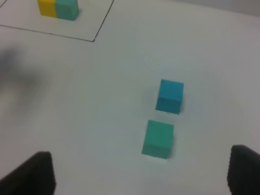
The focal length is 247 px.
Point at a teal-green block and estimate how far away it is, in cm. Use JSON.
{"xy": [158, 139], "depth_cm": 34.9}
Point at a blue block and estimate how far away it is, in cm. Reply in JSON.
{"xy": [170, 96], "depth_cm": 39.6}
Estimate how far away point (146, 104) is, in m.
0.430
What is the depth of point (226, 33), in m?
0.584
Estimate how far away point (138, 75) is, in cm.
47.1
